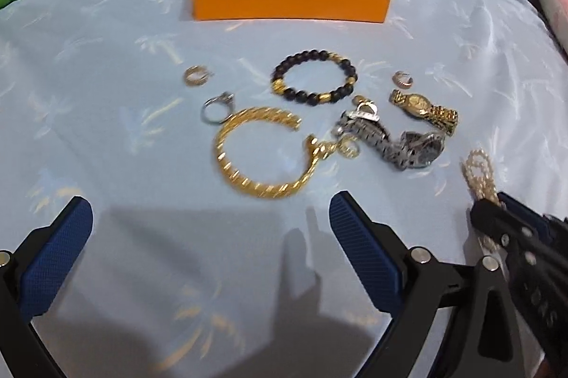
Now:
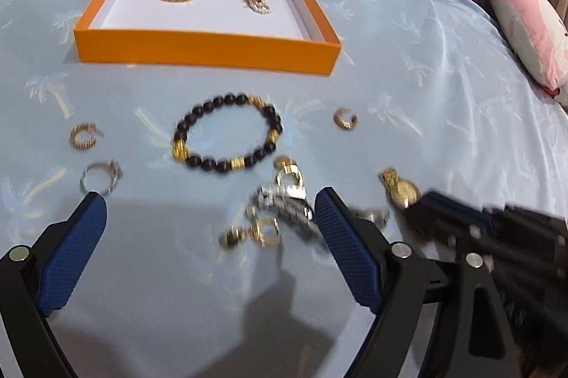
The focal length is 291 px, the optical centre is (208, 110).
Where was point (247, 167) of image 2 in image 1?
[332, 100]
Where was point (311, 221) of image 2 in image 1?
[384, 140]
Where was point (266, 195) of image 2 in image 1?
[349, 118]
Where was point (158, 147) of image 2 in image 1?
[260, 85]
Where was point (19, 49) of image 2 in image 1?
[123, 17]
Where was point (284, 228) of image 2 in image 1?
[364, 144]
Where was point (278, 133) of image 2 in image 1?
[354, 79]
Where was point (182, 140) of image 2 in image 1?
[280, 79]
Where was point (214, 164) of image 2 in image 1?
[306, 95]
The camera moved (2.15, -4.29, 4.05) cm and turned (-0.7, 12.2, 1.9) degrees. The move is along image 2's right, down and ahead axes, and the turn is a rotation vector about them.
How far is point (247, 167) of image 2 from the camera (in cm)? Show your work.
Same point in image 1: (332, 100)
Lens distortion: too large to triangulate
Depth ≈ 16.3 cm
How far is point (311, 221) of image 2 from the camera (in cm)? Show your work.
Same point in image 1: (384, 140)
Lens distortion: too large to triangulate
Depth ≈ 13.4 cm
